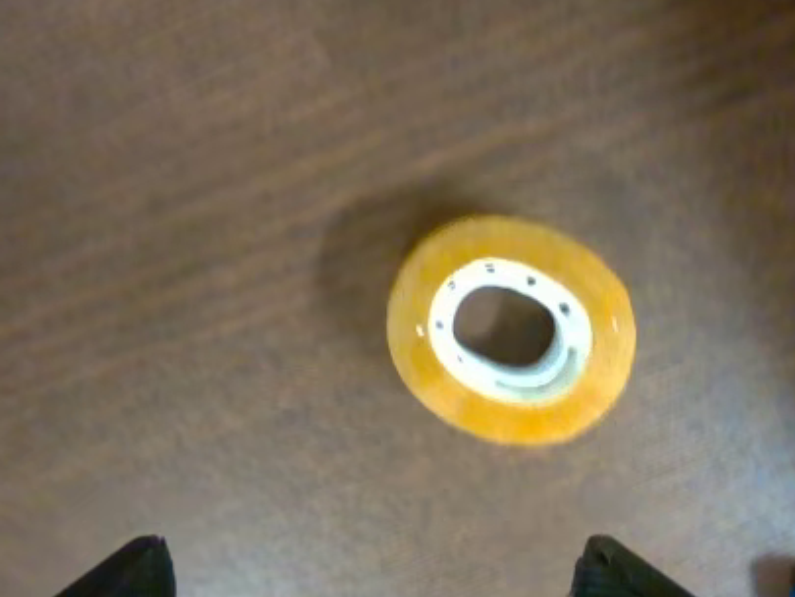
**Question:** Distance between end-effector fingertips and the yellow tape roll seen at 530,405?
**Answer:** 6.9 cm

